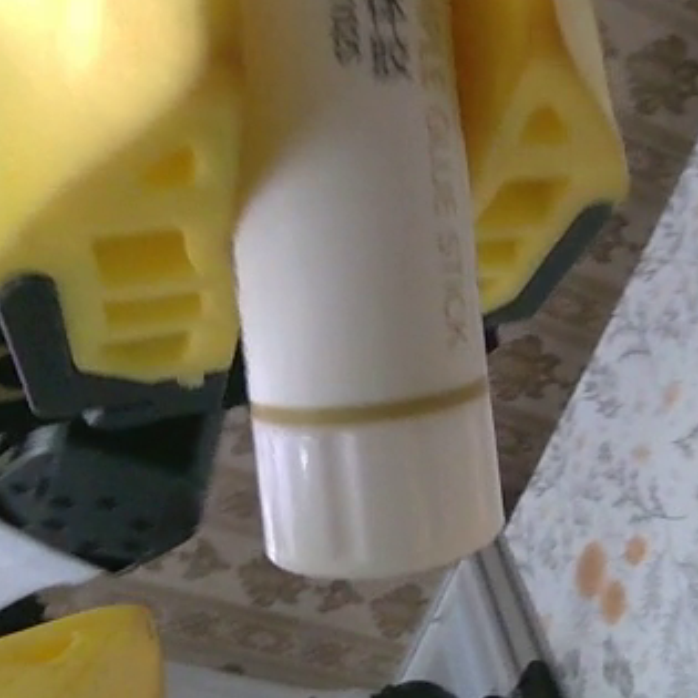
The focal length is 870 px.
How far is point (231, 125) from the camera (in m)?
0.070
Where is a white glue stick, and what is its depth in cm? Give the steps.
Pixel: (353, 244)
Opposite edges: (244, 183), (467, 161)
Size in pixels = sqrt((467 - 244)^2 + (183 - 161)^2) = 224 px
Physical size ≈ 2.1 cm
Distance = focal length * physical size / size in pixels = 870 * 2.1 / 224 = 8.2 cm
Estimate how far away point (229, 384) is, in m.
0.133
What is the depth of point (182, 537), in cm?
24.8
